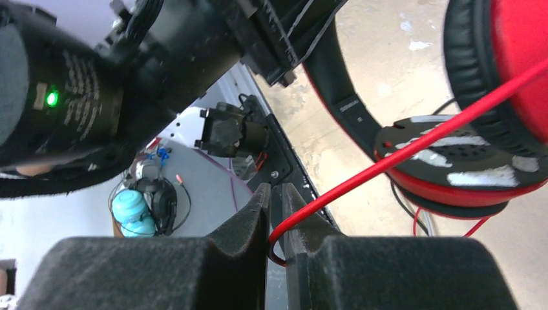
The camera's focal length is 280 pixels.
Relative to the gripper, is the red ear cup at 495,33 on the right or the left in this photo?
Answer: Right
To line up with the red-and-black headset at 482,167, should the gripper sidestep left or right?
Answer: Right
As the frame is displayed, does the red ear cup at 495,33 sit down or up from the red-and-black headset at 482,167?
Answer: Up
